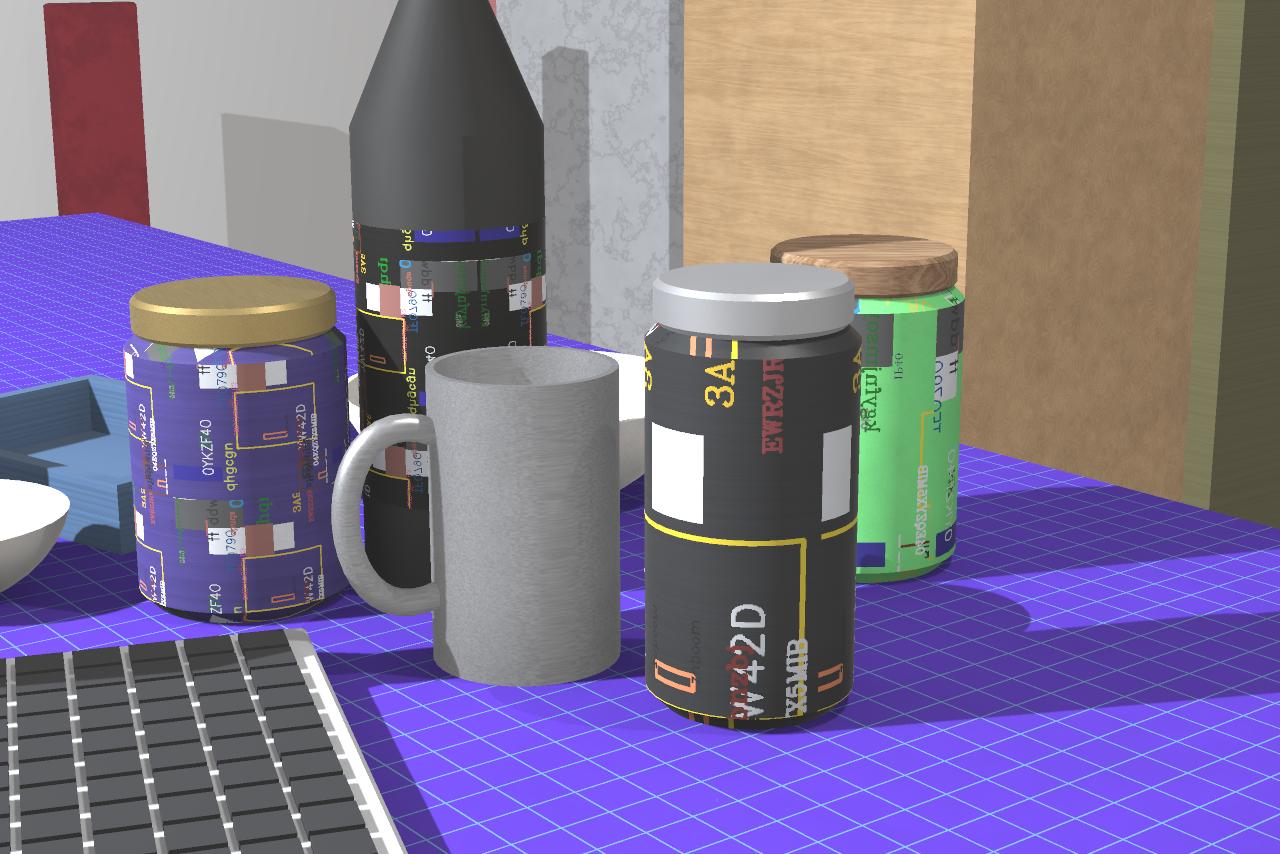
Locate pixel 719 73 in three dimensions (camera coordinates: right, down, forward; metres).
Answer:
(0.105, -0.468, 2.609)

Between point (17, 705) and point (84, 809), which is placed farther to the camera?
point (17, 705)

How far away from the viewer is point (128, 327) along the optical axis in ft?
4.395

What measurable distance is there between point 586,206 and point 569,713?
149.58 inches

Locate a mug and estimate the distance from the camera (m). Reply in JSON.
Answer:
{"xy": [507, 513], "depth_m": 0.683}

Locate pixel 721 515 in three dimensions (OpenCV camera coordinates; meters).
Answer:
(0.026, 0.029, 0.638)

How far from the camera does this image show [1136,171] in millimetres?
2468

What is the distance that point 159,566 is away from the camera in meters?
0.762

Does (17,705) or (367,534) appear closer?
(17,705)

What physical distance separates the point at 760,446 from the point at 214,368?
8.81 inches

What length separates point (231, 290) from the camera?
2.531 ft

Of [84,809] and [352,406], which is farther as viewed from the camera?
[352,406]

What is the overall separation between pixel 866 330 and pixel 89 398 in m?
0.466

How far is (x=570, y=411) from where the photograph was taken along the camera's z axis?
2.229 ft

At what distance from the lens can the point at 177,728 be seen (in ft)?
2.030

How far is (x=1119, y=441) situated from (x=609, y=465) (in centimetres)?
195.7

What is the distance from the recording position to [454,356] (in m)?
0.723

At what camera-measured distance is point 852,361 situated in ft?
2.108
